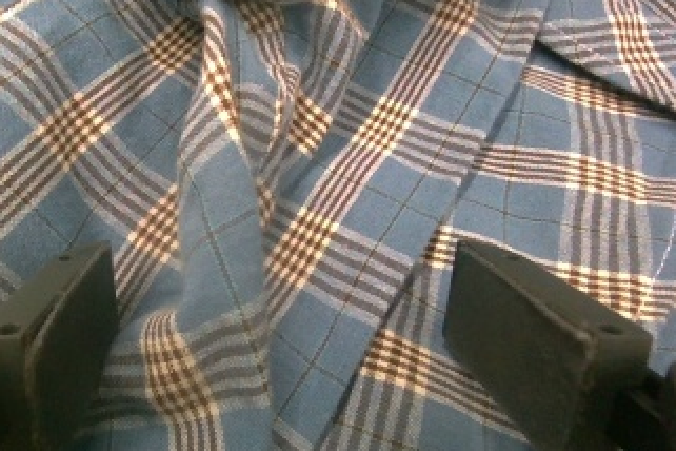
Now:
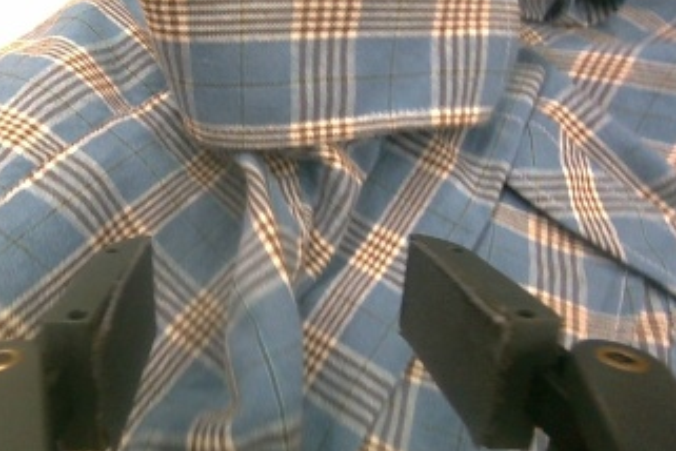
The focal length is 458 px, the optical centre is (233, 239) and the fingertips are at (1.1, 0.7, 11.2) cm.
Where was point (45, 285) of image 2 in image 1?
out of view
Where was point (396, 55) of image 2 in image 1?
out of view
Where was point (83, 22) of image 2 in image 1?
out of view
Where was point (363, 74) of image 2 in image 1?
out of view
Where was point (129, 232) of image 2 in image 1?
[83, 124]
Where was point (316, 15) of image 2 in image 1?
out of view
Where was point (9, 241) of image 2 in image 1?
out of view
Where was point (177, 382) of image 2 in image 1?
[146, 293]
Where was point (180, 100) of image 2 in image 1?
out of view
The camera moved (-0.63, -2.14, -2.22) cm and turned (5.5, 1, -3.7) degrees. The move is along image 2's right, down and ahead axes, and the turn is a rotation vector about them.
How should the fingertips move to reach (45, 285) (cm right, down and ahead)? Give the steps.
In image 1: out of view, so can't triangulate
Depth: about 12.4 cm
Right of the camera = (x - centre x) * depth / focal length = (45 - 233) * 12.4 / 458 = -5.1 cm
Down from the camera = (y - centre y) * depth / focal length = (285 - 239) * 12.4 / 458 = 1.2 cm
From the fingertips = (right, down, depth) - fingertips = (-5.1, 1.2, 12.4) - (1.1, 0.7, 11.2) = (-6.2, 0.5, 1.2) cm
Between the fingers? no
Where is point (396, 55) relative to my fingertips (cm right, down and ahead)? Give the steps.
In image 1: out of view, so can't triangulate
Depth: about 13.8 cm
Right of the camera = (x - centre x) * depth / focal length = (396 - 233) * 13.8 / 458 = 4.9 cm
Down from the camera = (y - centre y) * depth / focal length = (55 - 239) * 13.8 / 458 = -5.5 cm
From the fingertips = (right, down, depth) - fingertips = (4.9, -5.5, 13.8) - (1.1, 0.7, 11.2) = (3.8, -6.2, 2.6) cm
Between the fingers? no
